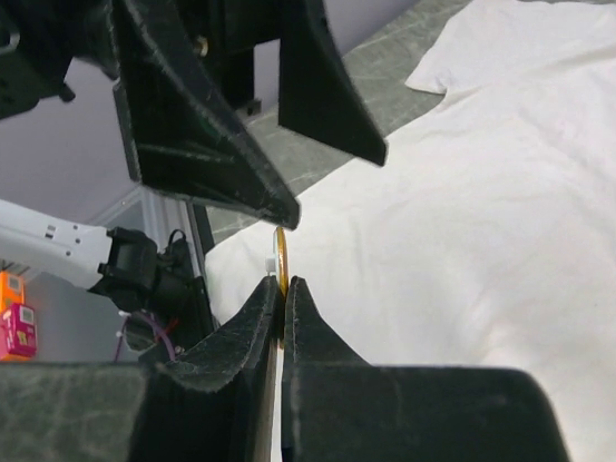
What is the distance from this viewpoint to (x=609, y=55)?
490 millimetres

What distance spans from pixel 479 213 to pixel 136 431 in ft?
1.605

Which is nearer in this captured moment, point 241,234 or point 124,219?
point 241,234

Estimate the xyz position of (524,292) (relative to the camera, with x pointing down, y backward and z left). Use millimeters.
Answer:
(58, -418, -205)

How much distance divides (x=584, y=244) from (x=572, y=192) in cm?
5.9

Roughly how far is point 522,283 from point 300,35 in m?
0.326

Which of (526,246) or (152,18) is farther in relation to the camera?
(526,246)

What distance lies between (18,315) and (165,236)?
31.8 centimetres

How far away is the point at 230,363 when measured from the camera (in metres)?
0.077

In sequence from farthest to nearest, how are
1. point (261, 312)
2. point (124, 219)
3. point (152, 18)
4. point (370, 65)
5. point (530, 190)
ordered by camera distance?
point (124, 219), point (370, 65), point (530, 190), point (152, 18), point (261, 312)

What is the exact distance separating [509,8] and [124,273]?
605 millimetres

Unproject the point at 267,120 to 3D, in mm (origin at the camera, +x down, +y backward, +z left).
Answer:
(-184, -732, 67)

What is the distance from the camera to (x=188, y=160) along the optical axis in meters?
0.199

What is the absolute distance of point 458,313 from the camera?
437mm

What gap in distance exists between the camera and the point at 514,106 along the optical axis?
1.705 ft

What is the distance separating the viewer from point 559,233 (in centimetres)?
42.8

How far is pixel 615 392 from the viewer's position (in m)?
0.350

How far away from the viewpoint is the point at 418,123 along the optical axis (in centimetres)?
57.6

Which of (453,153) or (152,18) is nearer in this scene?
(152,18)

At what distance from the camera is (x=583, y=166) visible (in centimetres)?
44.7

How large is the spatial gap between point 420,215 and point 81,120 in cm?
55.3

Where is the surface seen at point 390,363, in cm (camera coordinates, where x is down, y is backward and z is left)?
(13.5, -44.5, -8.3)

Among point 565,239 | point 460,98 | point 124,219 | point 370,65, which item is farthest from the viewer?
point 124,219
